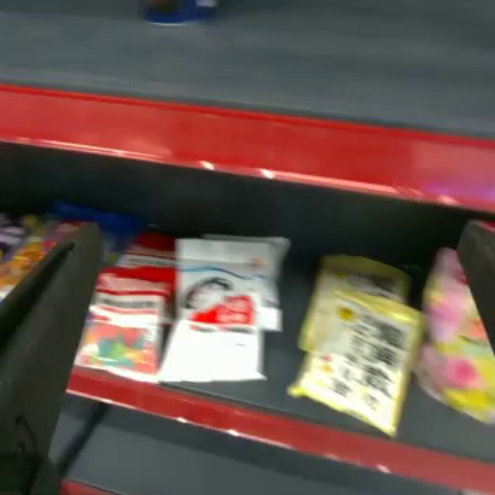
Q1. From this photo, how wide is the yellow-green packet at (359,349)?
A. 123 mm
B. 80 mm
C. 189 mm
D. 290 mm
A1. A

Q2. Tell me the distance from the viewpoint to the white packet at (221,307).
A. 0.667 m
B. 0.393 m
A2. A

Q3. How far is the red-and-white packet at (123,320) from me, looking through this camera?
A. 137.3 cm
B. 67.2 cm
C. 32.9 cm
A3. B

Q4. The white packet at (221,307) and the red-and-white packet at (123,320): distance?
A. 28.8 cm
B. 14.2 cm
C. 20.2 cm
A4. B

